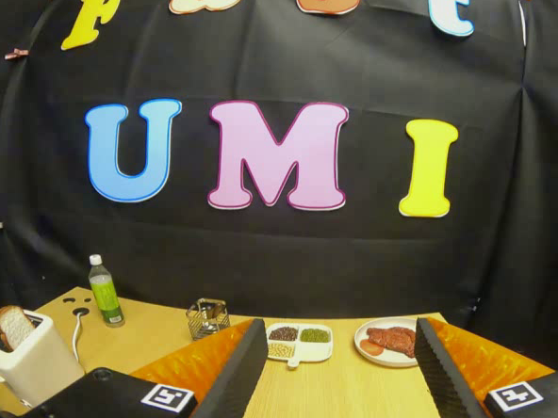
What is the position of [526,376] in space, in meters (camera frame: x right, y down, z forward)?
(0.078, 0.068, 0.064)

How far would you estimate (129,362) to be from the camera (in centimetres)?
55.1

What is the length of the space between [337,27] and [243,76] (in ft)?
1.051

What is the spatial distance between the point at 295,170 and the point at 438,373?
73.1cm

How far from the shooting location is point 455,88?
0.746 m

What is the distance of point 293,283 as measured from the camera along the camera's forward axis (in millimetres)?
843

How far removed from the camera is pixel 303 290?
84.4 cm

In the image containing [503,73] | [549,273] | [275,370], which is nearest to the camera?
[275,370]

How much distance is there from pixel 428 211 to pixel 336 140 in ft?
1.140

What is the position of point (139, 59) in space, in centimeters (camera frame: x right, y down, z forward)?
(-46.3, -50.5, 78.0)

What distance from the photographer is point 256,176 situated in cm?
80.3

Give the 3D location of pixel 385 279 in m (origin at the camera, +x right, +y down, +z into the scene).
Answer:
(0.300, 0.236, 0.831)

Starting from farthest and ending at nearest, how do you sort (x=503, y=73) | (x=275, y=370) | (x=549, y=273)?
(x=503, y=73), (x=549, y=273), (x=275, y=370)

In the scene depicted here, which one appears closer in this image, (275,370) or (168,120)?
(275,370)

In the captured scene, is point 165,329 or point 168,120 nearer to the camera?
point 165,329

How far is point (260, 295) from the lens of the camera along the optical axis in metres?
0.854

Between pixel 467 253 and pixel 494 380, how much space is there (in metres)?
0.909

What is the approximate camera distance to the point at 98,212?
85.7 centimetres

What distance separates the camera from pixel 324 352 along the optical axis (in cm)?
60.1

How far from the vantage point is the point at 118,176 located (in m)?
0.830

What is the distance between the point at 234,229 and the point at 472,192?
0.704m

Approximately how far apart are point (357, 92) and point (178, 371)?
832 mm

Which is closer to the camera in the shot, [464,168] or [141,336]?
[141,336]
